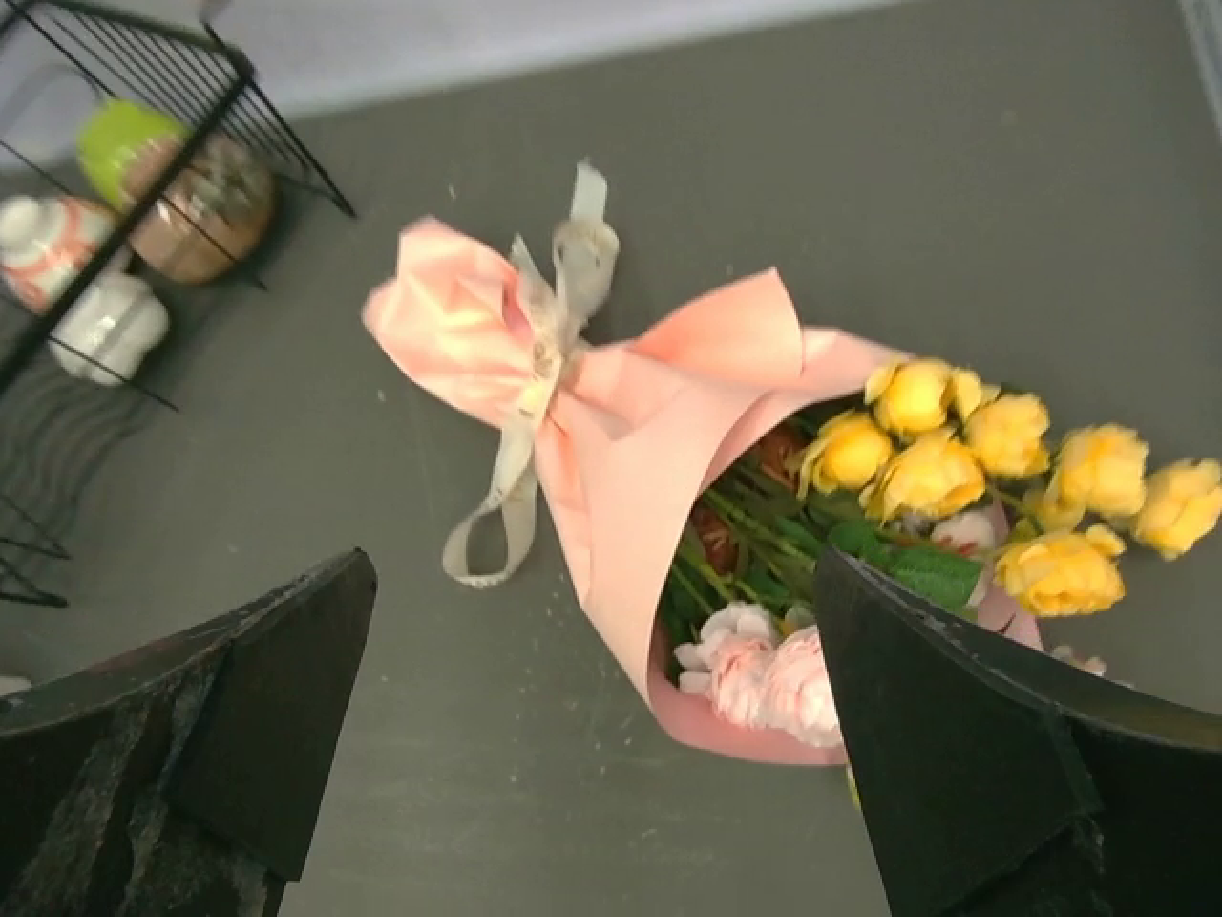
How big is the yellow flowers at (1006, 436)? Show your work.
Physical span ~ 4.2 cm
Opposite edges: (1006, 394), (1006, 476)
Apparent span = 476 - 394 = 82 px
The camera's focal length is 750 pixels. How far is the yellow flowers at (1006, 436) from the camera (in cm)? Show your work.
Depth = focal length * physical span / apparent span = 750 * 4.2 / 82 = 38.4 cm
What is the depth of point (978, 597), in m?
0.365
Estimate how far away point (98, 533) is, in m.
0.599
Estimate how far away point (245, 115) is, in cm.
72.1
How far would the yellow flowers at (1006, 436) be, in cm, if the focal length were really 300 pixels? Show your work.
Depth = focal length * physical span / apparent span = 300 * 4.2 / 82 = 15.4 cm
